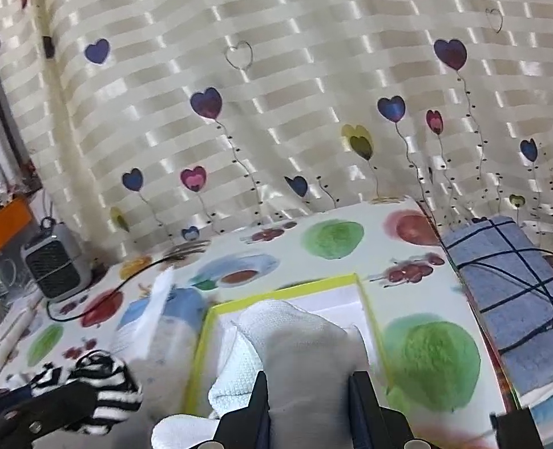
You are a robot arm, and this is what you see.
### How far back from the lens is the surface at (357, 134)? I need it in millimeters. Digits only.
618

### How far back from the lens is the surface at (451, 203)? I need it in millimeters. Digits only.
645

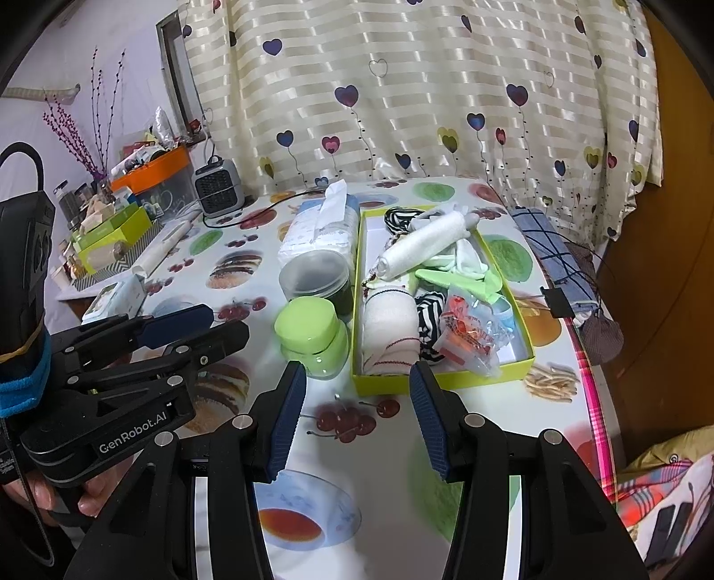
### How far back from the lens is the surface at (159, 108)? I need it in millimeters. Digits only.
572

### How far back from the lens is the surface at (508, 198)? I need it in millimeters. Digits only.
681

